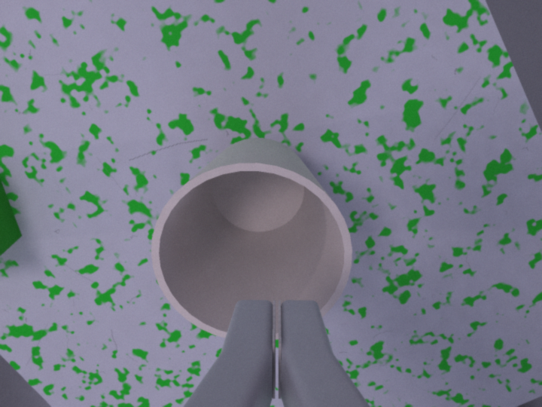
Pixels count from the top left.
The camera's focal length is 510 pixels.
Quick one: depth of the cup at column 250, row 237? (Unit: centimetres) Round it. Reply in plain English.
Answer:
Seen from the camera, the cup at column 250, row 237 lies at a depth of 27 centimetres.
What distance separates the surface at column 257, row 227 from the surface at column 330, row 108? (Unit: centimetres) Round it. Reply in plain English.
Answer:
The distance separating the surface at column 257, row 227 and the surface at column 330, row 108 is roughly 7 centimetres.
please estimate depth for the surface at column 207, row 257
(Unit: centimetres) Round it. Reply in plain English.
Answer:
The surface at column 207, row 257 lies at roughly 24 centimetres from the camera.
